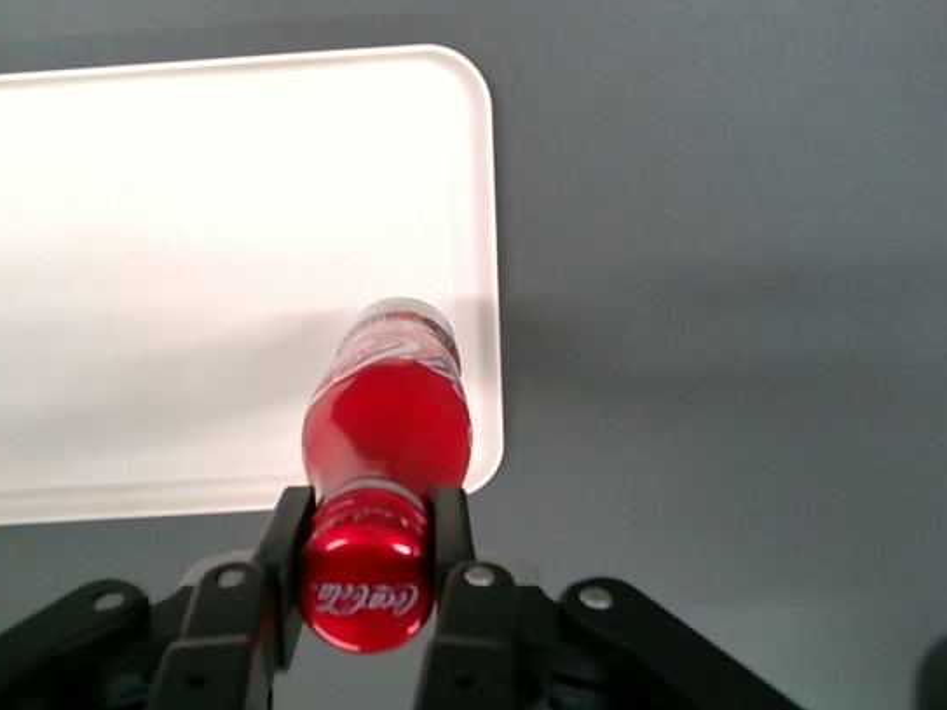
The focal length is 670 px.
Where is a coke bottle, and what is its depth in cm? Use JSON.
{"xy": [386, 428], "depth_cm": 17.3}
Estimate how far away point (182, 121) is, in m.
0.379
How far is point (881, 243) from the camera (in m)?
0.401
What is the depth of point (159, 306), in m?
0.406
